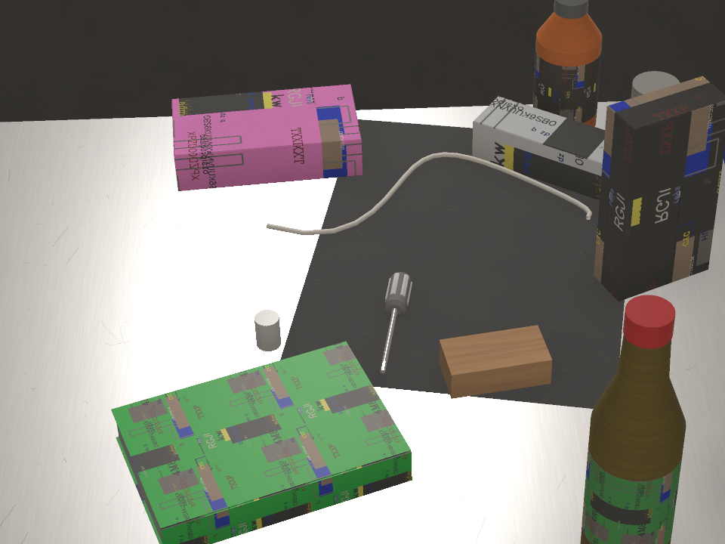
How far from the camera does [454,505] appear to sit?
1201mm

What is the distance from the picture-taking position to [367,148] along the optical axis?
154.2 centimetres

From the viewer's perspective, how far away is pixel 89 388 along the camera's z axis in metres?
1.305

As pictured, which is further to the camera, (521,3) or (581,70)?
(521,3)

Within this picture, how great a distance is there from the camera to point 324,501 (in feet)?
3.927

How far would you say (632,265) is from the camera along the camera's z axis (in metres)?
1.347

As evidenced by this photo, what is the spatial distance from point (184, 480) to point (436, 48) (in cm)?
87.6

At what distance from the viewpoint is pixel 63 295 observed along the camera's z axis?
1392 mm

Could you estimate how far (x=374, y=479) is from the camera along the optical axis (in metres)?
1.204

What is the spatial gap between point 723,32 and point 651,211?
0.674 meters

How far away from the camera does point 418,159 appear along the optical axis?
1.526 metres

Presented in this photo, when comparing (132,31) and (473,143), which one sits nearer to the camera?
(473,143)

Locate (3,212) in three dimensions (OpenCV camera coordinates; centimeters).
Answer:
(-31.7, -5.2, 148.2)

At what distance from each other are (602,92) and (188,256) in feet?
2.377

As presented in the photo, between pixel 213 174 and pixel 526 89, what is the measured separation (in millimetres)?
594

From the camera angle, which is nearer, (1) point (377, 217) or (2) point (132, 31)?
(1) point (377, 217)

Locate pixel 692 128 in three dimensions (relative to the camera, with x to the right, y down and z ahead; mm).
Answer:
(252, -110, 1285)
